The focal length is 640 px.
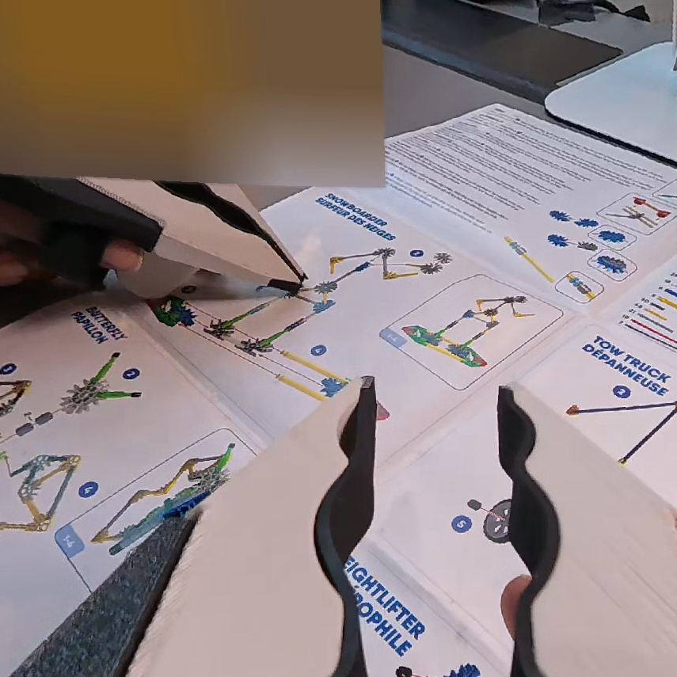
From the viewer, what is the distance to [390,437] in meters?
0.240

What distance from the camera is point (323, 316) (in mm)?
303

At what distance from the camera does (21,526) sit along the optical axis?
0.235 m

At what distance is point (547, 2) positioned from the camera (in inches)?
23.28

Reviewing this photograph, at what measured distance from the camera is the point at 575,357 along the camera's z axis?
258 mm

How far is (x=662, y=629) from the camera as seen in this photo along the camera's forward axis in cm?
6.7

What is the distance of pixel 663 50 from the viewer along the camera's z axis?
1.612 feet

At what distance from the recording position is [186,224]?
28.6 centimetres
